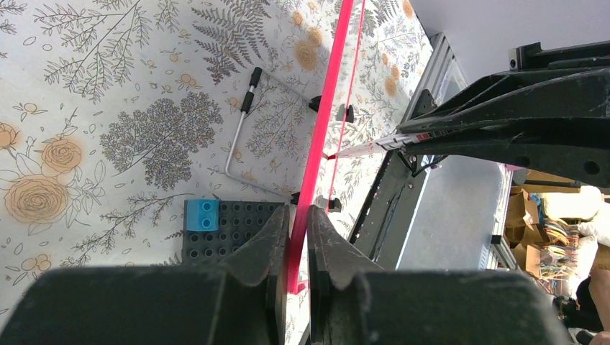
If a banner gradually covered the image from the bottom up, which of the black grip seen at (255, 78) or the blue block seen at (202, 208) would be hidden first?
the blue block
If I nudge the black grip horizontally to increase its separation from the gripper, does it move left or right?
left
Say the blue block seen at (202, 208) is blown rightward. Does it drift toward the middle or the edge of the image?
the middle
